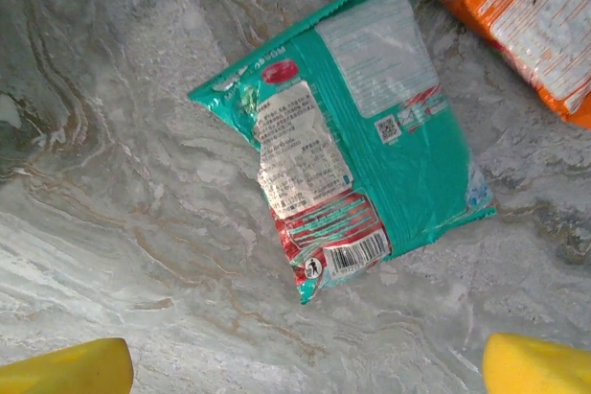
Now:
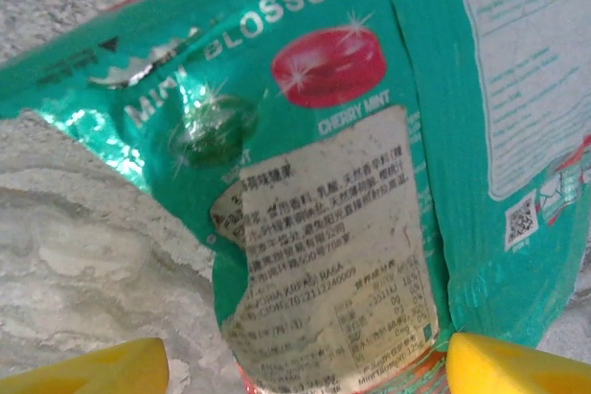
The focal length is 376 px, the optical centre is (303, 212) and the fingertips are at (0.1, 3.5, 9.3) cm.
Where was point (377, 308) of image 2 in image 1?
[315, 162]
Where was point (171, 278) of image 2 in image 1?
[247, 185]
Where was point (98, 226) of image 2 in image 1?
[218, 161]
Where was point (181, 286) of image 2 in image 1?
[251, 189]
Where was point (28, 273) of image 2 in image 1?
[193, 181]
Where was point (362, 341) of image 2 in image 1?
[311, 177]
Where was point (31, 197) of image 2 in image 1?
[195, 149]
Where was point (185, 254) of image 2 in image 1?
[252, 173]
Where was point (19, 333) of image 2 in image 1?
[188, 207]
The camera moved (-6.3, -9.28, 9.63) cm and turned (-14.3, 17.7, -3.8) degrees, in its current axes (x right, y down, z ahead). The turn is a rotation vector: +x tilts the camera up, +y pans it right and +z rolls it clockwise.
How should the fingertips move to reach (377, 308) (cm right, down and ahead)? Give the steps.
Same point in image 1: (315, 162)
Lens distortion: small
Corrected for the turn = (315, 162) rotated by (14.3, -17.7, 3.8) degrees = (199, 53)
Disparity in y = 53 - 308 = -255 px
Pixels from centre = 53 - 212 = -159 px
Depth = (focal length * move down - pixels from centre * move ahead) / disparity = (376 * (-9.28) - (-159) * 9.63) / (-255) = (-3489.28 - (-1531.17)) / (-255) = -1958.11 / (-255) = 7.7 cm
Right of the camera = (x - centre x) * depth / focal length = (377 - 303) * 7.7 / 376 = 1.5 cm
Down from the camera = (y - centre y) * depth / focal length = (308 - 212) * 7.7 / 376 = 2.0 cm
Offset = (right, down, depth) - fingertips = (1.5, 2.0, 7.7) - (0.1, 3.5, 9.3) = (1.4, -1.5, -1.6) cm
Between the fingers? no
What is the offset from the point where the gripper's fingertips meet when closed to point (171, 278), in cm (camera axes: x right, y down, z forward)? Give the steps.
Same point in image 1: (247, 185)
Lens distortion: small
Corrected for the turn = (247, 185) rotated by (14.3, -17.7, 3.8) degrees = (116, 69)
Disparity in y = 69 - 278 = -209 px
Pixels from centre = 69 - 212 = -143 px
Depth = (focal length * move down - pixels from centre * move ahead) / disparity = (376 * (-9.28) - (-143) * 9.63) / (-209) = (-3489.28 - (-1377.09)) / (-209) = -2112.19 / (-209) = 10.1 cm
Right of the camera = (x - centre x) * depth / focal length = (171 - 303) * 10.1 / 376 = -3.5 cm
Down from the camera = (y - centre y) * depth / focal length = (278 - 212) * 10.1 / 376 = 1.8 cm
Offset = (right, down, depth) - fingertips = (-3.5, 1.8, 10.1) - (0.1, 3.5, 9.3) = (-3.6, -1.7, 0.8) cm
Between the fingers? maybe
